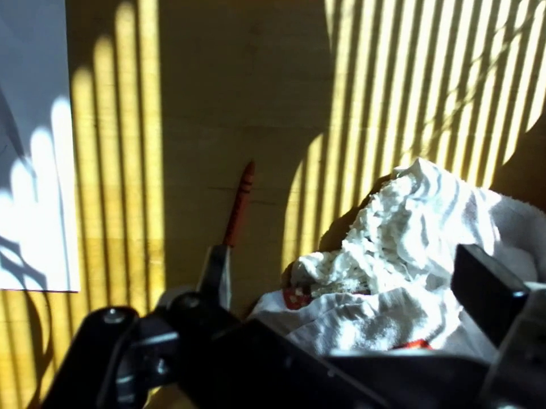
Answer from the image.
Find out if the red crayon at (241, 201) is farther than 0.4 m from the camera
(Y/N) N.
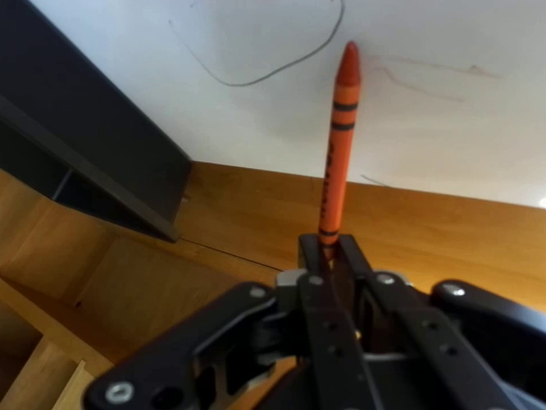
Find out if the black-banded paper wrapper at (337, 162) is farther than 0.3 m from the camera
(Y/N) N.
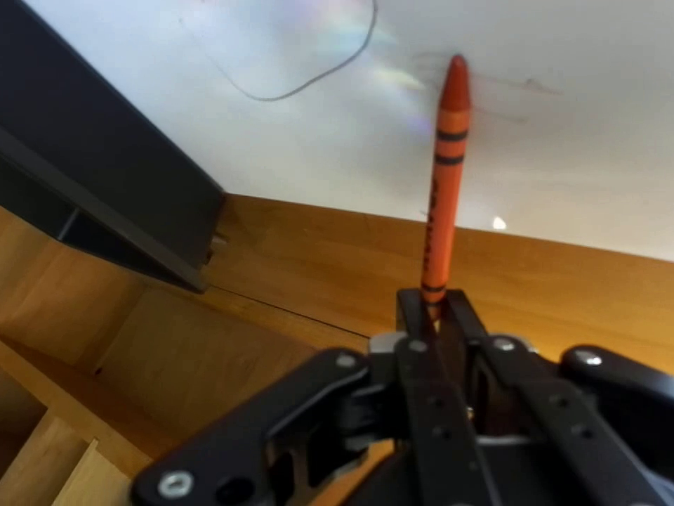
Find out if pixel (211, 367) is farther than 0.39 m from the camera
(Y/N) Y.
